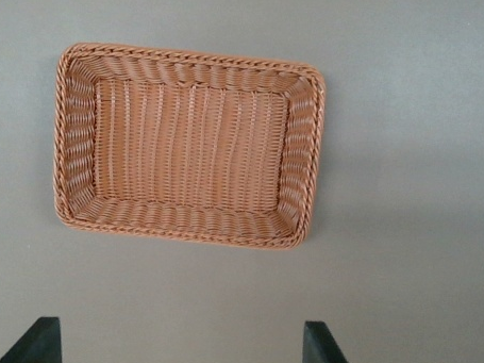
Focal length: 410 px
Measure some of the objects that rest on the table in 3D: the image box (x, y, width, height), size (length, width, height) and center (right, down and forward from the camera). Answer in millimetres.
brown wicker basket: [54, 44, 270, 204]; [343, 242, 62]; [-75, -47, 564] mm

